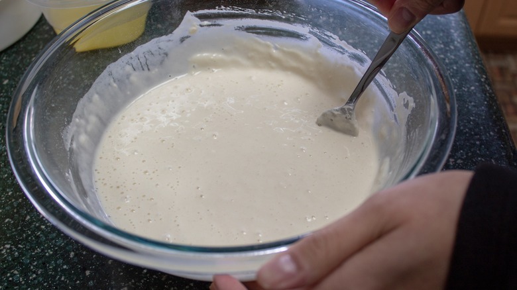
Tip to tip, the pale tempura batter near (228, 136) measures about 21.1 centimeters.
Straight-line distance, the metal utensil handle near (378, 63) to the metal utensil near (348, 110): 4.2 centimeters.
